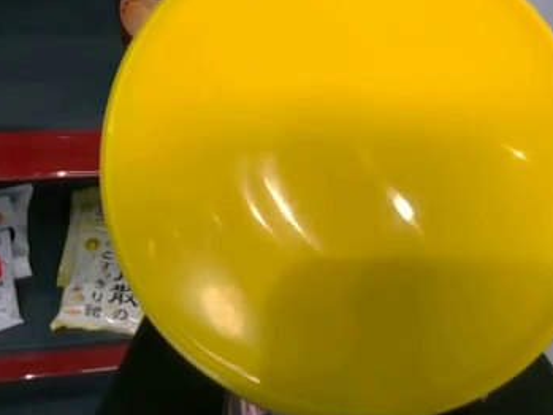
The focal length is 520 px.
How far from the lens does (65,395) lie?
1.058 meters

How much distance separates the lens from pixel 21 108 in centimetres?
44.1

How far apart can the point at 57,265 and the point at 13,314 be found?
0.319ft

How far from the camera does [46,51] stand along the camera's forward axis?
1.630 feet

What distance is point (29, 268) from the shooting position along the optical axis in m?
0.783

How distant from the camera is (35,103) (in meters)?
0.446

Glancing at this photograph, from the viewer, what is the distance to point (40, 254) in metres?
0.814

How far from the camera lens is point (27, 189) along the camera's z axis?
85.4 centimetres

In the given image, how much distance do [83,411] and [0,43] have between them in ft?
2.608

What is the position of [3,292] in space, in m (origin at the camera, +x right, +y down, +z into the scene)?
(-0.395, 0.124, 0.749)

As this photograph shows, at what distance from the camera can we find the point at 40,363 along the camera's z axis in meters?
0.737

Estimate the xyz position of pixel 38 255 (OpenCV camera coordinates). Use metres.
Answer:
(-0.373, 0.078, 0.811)

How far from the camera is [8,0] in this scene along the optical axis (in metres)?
0.551

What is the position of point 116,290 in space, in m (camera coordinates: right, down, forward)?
(-0.237, 0.125, 0.765)

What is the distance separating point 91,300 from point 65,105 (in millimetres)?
390
